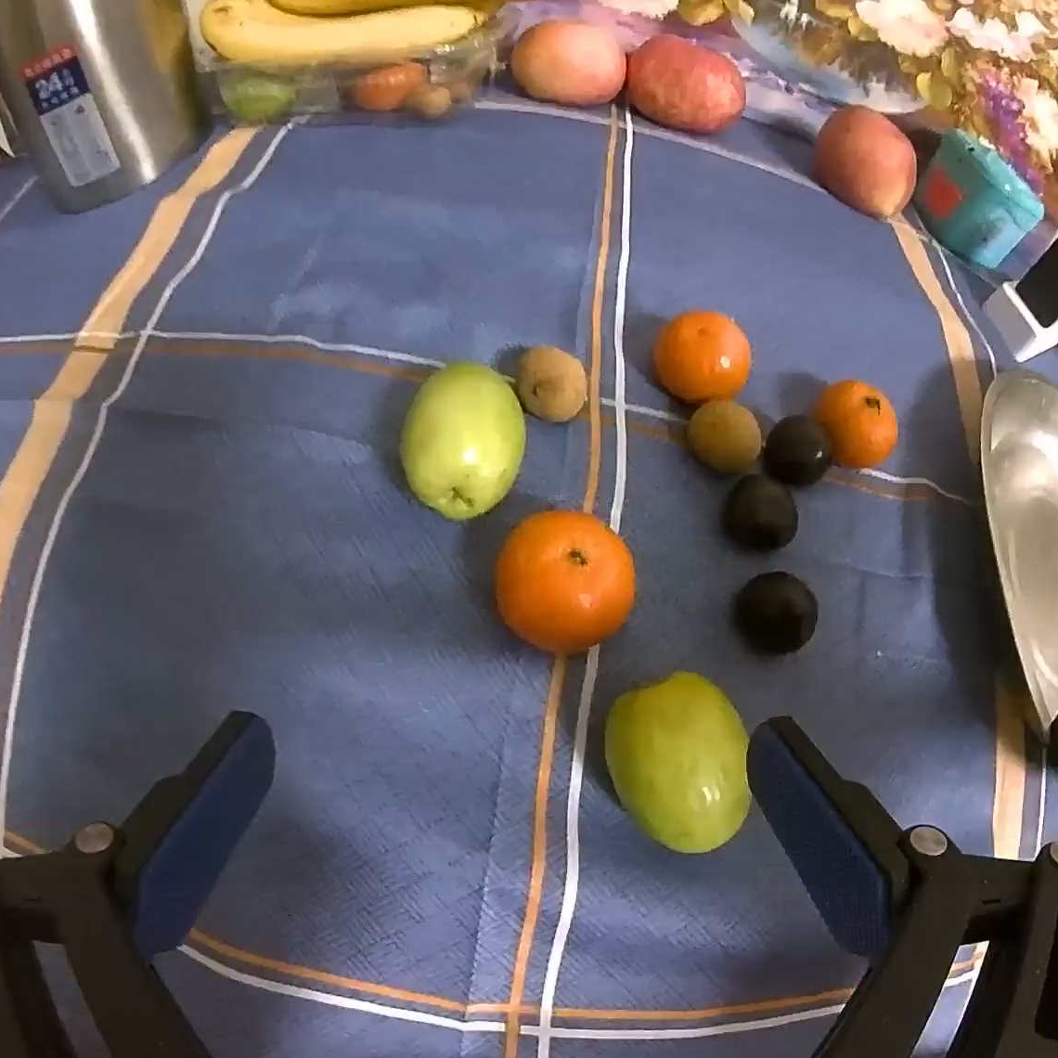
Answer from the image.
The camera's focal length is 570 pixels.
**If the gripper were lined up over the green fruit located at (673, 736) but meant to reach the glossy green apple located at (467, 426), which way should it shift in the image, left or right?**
left

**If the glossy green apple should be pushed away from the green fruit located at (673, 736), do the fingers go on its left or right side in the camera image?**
right

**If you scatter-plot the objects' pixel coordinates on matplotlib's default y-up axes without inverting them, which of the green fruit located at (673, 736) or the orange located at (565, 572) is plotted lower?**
the orange

